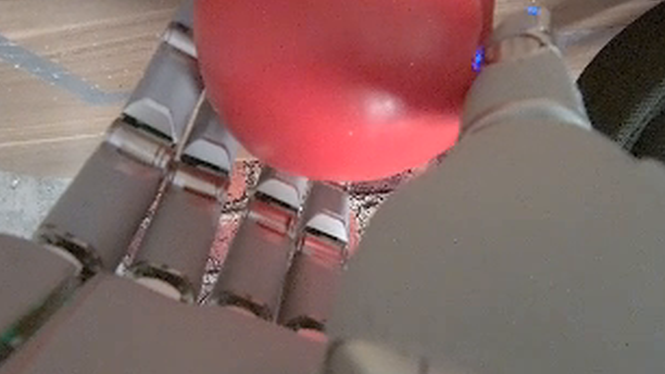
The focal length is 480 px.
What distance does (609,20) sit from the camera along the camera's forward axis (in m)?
0.241

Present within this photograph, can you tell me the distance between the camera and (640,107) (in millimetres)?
193

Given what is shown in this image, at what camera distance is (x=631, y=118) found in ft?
0.642

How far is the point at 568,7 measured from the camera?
22.3 centimetres

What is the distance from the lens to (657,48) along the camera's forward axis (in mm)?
190

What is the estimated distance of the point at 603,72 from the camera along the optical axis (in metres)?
0.215

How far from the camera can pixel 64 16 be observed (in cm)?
18.5

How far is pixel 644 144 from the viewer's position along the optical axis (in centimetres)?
22.9

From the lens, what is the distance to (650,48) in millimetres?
192
